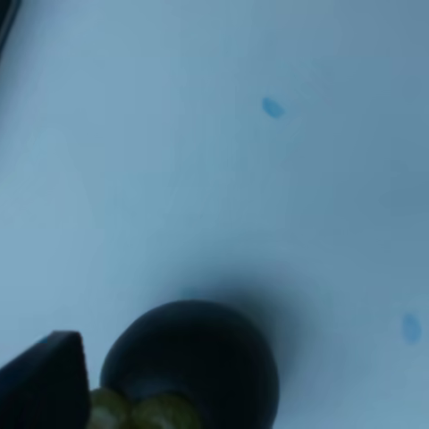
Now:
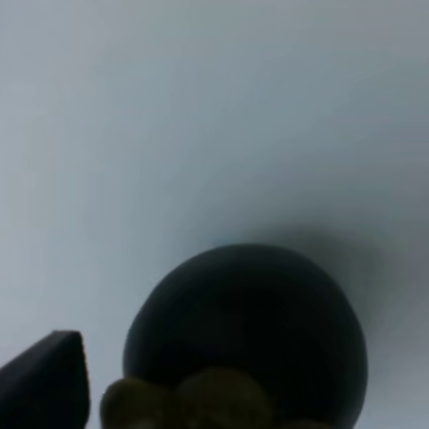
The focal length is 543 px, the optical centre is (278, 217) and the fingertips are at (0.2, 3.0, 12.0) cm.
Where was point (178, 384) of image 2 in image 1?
[139, 402]
